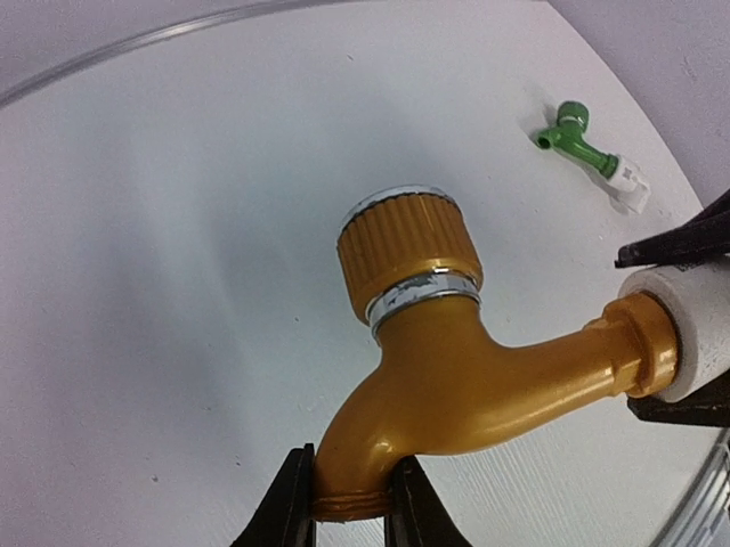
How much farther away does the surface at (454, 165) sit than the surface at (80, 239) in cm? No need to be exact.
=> 9 cm
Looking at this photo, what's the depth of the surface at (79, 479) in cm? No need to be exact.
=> 19 cm
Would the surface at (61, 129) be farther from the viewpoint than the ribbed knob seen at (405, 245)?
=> yes
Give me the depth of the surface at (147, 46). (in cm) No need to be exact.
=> 31 cm
